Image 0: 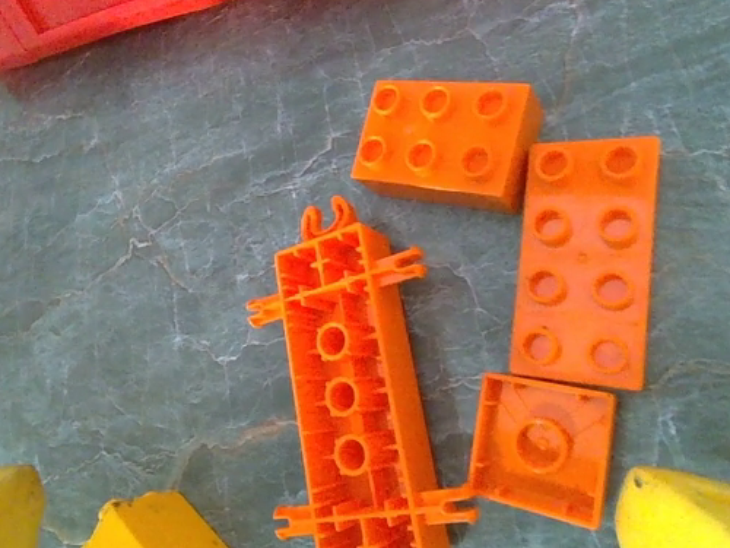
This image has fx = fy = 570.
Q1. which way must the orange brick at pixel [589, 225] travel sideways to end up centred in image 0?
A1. left

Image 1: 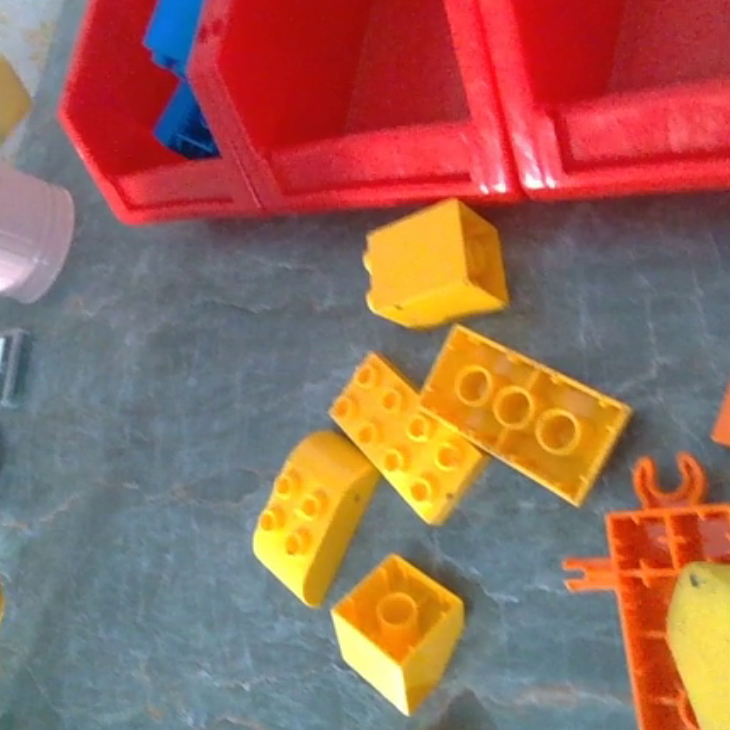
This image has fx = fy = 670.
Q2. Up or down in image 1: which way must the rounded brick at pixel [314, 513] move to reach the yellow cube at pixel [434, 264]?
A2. up

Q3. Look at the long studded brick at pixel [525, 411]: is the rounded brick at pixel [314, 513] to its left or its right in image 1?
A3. left

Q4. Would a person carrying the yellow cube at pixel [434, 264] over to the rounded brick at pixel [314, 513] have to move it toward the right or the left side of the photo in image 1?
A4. left

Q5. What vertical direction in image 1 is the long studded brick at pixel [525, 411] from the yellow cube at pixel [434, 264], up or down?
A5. down

